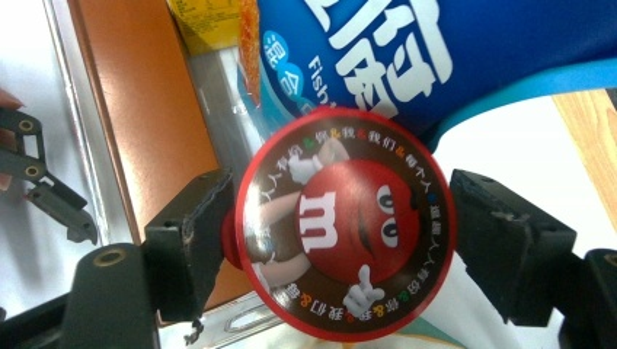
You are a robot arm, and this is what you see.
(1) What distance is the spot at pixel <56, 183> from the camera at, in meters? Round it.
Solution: Looks like 0.16 m.
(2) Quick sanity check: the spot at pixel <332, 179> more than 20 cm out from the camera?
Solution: no
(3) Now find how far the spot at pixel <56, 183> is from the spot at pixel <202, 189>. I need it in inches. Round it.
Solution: Close to 5 in.
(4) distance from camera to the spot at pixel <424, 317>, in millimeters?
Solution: 220 mm or so.
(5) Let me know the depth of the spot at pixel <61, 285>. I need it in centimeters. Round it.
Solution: The depth is 19 cm.
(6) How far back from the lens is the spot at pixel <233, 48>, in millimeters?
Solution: Roughly 235 mm.
